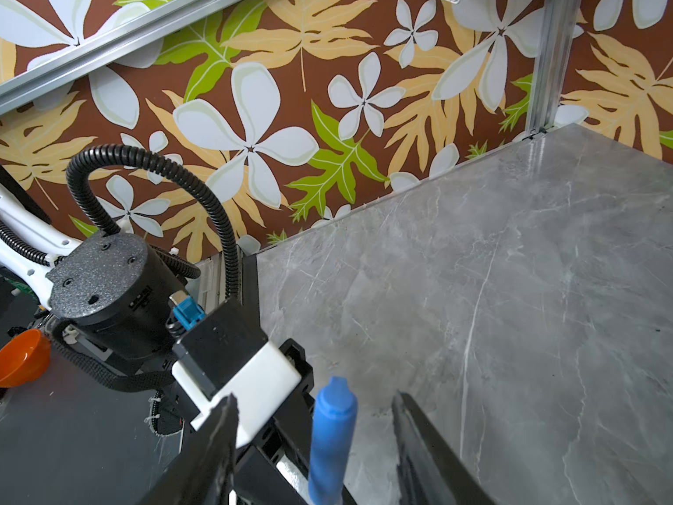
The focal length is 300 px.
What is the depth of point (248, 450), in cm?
16.0
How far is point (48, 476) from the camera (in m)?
0.455
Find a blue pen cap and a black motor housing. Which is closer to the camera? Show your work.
Blue pen cap: pixel (334, 416), depth: about 7.7 cm
Black motor housing: pixel (115, 285), depth: about 16.5 cm
Comparison: 7.7 < 16.5
Closer: blue pen cap
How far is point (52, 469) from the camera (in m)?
0.461
